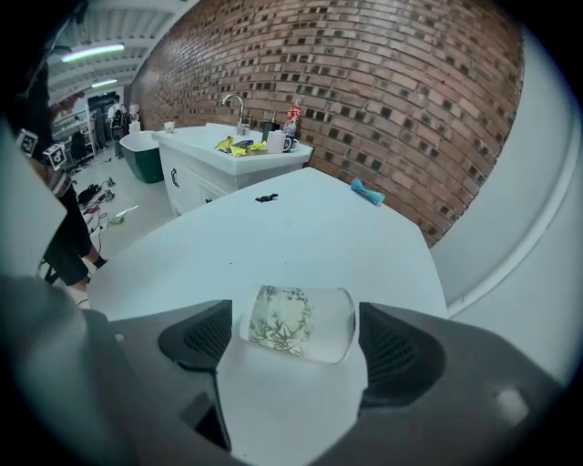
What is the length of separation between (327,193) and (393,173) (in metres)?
0.404

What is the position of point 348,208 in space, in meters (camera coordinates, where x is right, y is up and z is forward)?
(0.170, 0.072, 0.401)

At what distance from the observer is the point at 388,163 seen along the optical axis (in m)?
0.533

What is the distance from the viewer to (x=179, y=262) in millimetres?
158

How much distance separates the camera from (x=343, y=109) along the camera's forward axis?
0.503 meters

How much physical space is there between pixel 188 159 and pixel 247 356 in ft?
2.456

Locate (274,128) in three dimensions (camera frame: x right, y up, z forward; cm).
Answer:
(-9.6, 55.6, 63.5)

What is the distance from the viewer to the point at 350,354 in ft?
0.423

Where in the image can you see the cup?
(296, 323)

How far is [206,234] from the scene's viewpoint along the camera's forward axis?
204 millimetres

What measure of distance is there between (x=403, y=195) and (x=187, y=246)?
2.715ft

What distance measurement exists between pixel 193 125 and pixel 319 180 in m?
1.494

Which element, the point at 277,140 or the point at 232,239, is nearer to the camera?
the point at 232,239

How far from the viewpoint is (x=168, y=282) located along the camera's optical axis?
0.134 meters

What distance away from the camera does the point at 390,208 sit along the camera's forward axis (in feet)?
1.762

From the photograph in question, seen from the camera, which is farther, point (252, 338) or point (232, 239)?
point (232, 239)

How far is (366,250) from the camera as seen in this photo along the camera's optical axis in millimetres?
278
